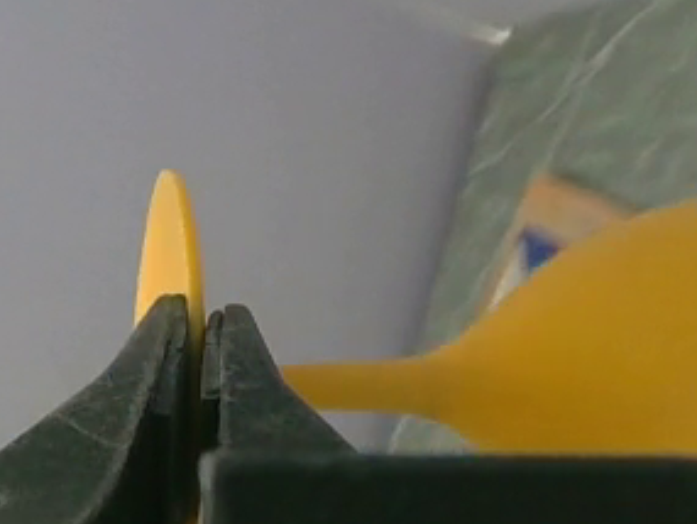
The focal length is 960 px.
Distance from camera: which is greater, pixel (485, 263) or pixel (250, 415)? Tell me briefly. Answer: Looks like pixel (485, 263).
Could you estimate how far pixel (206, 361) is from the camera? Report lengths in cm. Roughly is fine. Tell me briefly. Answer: Looks like 12 centimetres.
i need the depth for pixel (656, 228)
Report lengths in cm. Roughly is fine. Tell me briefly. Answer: Depth: 19 centimetres.
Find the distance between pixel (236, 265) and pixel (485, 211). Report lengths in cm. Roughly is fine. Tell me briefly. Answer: 21 centimetres
